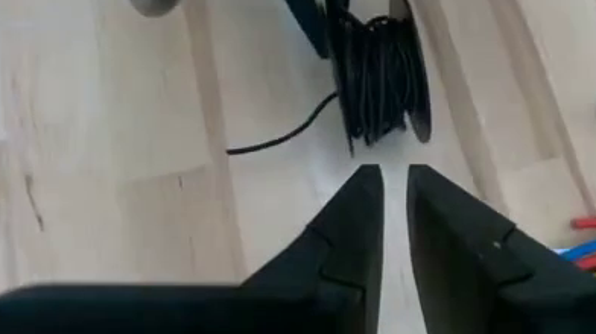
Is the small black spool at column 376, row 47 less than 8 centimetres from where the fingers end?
No.
